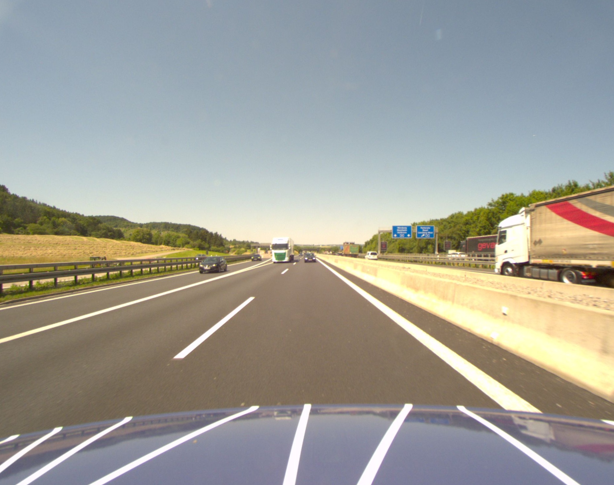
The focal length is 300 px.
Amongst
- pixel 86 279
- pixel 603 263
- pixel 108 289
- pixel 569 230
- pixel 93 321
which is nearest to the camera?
pixel 93 321

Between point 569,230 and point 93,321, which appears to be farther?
point 569,230

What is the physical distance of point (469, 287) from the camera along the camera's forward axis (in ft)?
28.0

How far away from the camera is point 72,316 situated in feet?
28.2

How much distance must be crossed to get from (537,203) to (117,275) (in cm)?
6290

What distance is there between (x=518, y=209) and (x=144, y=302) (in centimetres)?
6094

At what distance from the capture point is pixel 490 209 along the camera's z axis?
2701 inches

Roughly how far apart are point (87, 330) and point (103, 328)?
1.07ft

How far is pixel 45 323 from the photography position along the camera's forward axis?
7.81m

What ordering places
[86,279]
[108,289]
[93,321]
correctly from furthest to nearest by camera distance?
[86,279], [108,289], [93,321]

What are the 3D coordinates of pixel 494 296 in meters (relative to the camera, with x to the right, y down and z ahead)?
(4.26, 1.24, 6.77)

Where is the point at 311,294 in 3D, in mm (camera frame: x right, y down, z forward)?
(162, 2040, 11604)

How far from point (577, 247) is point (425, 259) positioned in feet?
118

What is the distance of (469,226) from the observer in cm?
7770

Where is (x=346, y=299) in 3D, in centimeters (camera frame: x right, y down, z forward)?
(135, 197, 1018)

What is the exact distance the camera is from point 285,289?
1338cm

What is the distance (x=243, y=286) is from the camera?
590 inches

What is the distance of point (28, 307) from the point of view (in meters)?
10.5

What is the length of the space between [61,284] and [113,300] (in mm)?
6731

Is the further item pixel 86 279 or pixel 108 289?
pixel 86 279

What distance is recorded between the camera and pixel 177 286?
15.8m

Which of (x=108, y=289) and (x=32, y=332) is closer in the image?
(x=32, y=332)

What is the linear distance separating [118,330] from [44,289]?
10590mm
